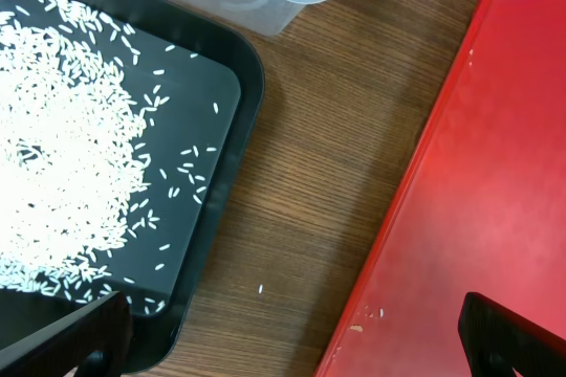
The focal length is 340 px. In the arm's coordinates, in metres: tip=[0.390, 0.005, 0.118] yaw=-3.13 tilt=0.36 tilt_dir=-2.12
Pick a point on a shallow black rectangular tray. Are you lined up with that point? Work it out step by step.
Shallow black rectangular tray: at (5, 314)
Where the gripper would land: (259, 212)
Error right in the image ~ -0.142 m
Error up in the image ~ -0.050 m
Image right, in the arm's axes = (cos(yaw), sin(yaw)) = (cos(-3.13), sin(-3.13)) = (-1.000, -0.012)
Image up, in the arm's axes = (-sin(yaw), cos(yaw)) = (0.012, -1.000)
Move = error right * image right + error up * image up = -0.142 * (-1.000, -0.012) + (-0.050) * (0.012, -1.000) = (0.141, 0.052) m
New position = tip + move = (0.390, 0.005) + (0.141, 0.052) = (0.531, 0.057) m
Length of the move = sqrt(0.141**2 + 0.052**2) = 0.150 m
Lined up (within 0.02 m)? 0.150 >= 0.02, so no
